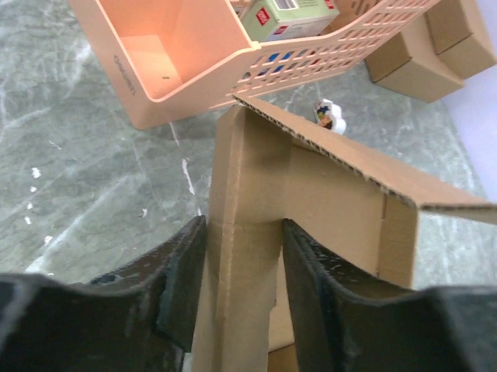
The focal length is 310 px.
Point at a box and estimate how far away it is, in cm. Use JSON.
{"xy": [460, 35], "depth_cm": 45.7}
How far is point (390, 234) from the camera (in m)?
0.237
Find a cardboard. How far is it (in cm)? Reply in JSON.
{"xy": [404, 66], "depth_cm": 43.2}
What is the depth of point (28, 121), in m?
0.196
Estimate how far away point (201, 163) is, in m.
0.257
